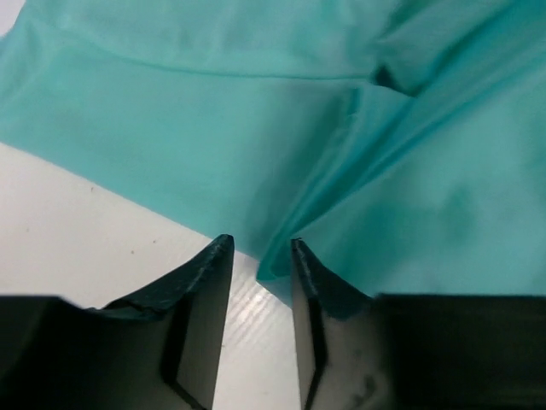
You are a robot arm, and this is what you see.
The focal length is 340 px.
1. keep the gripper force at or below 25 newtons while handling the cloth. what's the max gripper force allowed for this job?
the gripper force should stay at or below 25 newtons.
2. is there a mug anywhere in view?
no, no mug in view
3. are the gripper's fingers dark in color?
yes, both gripper fingers are black or very dark.
4. Give an estimate of the distance between the point at (206, 235) and the mint shirt at (256, 129).
~6.5 cm
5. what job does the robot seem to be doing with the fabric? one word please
folding
